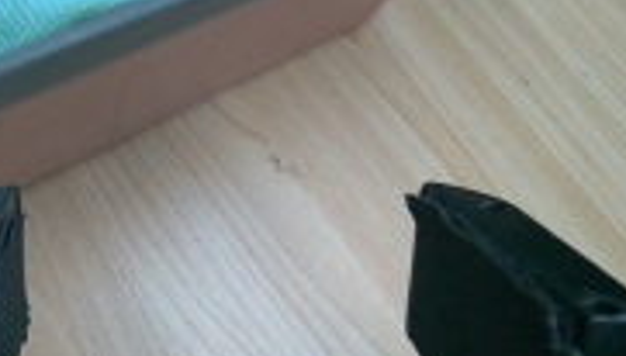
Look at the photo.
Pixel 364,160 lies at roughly 28.2 centimeters from the camera.
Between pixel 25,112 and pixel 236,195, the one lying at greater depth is pixel 236,195.
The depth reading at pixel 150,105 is 23.2 centimeters.
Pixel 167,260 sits 23.6 centimeters from the camera.
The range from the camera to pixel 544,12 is 35.3 centimeters.
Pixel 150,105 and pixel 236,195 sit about 4.5 centimeters from each other.
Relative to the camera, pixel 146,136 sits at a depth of 25.3 centimeters.
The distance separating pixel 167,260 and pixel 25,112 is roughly 7.7 centimeters.
